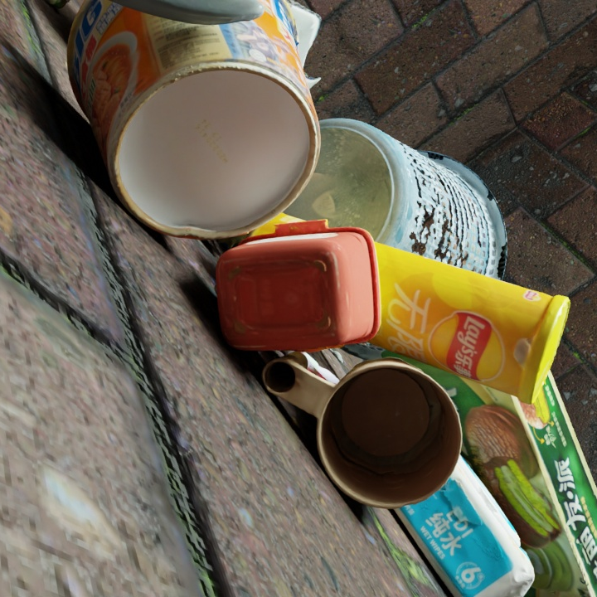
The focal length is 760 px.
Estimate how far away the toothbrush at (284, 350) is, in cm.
55.9
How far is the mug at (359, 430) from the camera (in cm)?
49.1
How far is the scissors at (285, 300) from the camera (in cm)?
62.6
